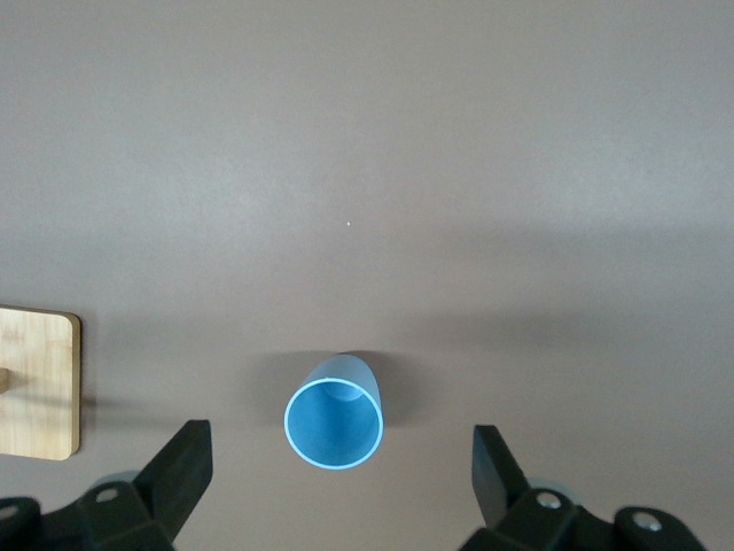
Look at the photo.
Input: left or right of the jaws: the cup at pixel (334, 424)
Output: left
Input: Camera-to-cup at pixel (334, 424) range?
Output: 0.427 metres
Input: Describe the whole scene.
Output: A blue cup stands on a plain grey surface, with its open top facing the camera. At the left edge, part of a flat, pale wooden object with rounded corners is in view. Two black gripper fingers reach in from the bottom corners.
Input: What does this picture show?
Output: It shows a blue cup on a grey surface between two black gripper fingers, with part of a pale wooden object at the left edge.
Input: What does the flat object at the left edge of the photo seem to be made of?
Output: Light-coloured wood
